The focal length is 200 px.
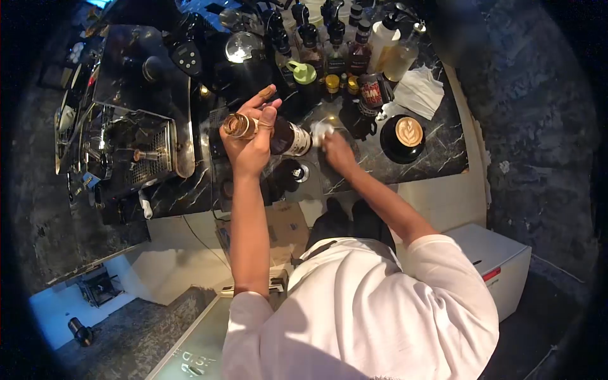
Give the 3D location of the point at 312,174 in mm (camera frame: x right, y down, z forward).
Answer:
(10, -62, 638)

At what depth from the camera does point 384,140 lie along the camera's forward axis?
59.0 cm

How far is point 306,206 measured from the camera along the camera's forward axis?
1.46 meters

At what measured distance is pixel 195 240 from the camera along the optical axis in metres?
1.71

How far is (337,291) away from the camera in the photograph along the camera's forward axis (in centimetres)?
30.6

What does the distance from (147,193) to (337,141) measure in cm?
92.7

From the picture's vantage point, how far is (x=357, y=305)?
9.92 inches

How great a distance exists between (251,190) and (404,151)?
0.52 meters

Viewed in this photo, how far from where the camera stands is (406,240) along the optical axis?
362mm

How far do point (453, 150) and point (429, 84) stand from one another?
262mm

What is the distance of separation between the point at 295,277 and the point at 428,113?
2.284 ft

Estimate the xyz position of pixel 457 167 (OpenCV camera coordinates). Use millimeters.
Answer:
(547, -95, 559)

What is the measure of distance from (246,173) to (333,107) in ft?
1.49

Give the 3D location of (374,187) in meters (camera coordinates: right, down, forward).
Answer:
(0.162, -0.013, 0.466)

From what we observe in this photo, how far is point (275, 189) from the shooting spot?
2.147ft

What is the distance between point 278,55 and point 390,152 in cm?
46.5

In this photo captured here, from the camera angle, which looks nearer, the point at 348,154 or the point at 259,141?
the point at 259,141

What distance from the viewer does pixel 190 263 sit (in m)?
1.84

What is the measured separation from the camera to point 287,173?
64.1 centimetres
